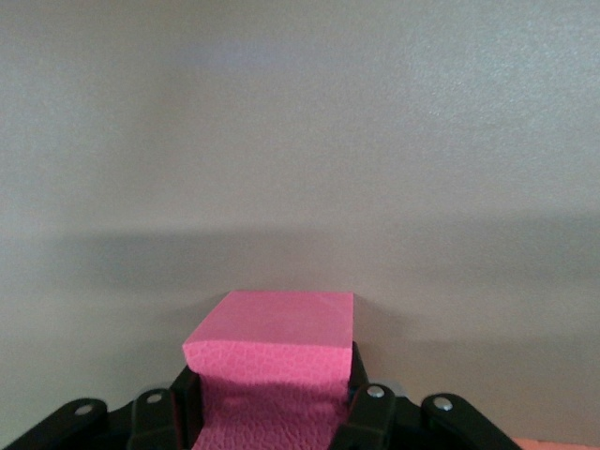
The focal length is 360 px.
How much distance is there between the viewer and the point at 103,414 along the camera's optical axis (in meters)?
0.106

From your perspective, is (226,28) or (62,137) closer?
(226,28)

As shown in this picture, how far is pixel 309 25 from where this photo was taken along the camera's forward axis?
6.22 inches

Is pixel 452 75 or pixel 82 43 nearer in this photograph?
pixel 452 75

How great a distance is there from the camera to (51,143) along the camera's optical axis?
0.185m

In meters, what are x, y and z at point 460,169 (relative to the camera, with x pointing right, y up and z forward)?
(0.069, 0.025, 0.158)

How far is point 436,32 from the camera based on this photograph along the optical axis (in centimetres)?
15.1

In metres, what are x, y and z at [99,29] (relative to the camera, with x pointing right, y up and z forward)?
(-0.097, 0.094, 0.172)

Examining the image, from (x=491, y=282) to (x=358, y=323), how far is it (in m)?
0.064

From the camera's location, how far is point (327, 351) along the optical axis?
0.393 ft

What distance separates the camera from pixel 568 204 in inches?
6.08

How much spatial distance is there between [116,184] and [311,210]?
100 mm

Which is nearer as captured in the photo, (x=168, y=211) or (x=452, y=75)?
(x=452, y=75)

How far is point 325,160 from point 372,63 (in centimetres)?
4.6

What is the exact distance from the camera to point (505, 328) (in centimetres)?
16.7

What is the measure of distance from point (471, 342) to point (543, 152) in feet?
0.298

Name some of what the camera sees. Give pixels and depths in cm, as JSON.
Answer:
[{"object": "crimson block", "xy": [272, 337], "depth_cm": 12.6}]

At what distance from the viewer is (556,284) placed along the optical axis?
160 millimetres
